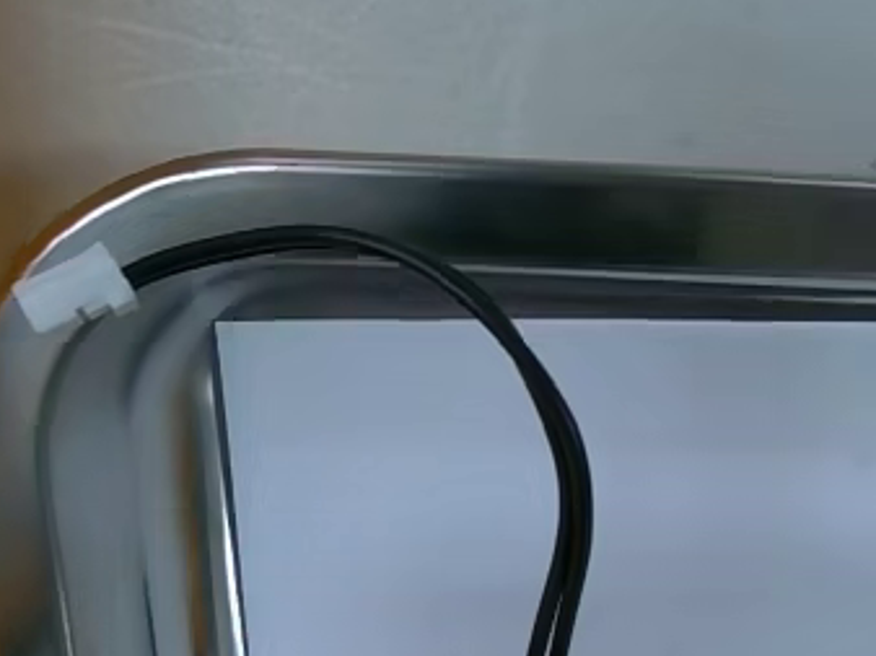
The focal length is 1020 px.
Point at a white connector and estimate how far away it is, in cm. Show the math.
Position in the image: (73, 294)
Opposite edges: (27, 319), (119, 273)
Span in the image = √((119 − 27)² + (319 − 273)²) = 103 px
Physical span ≈ 1.2 cm
Distance = focal length × physical span / span in the image = 1020 × 1.2 / 103 = 11.9 cm
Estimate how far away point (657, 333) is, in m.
0.154
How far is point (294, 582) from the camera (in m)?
0.163
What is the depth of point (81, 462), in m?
0.130
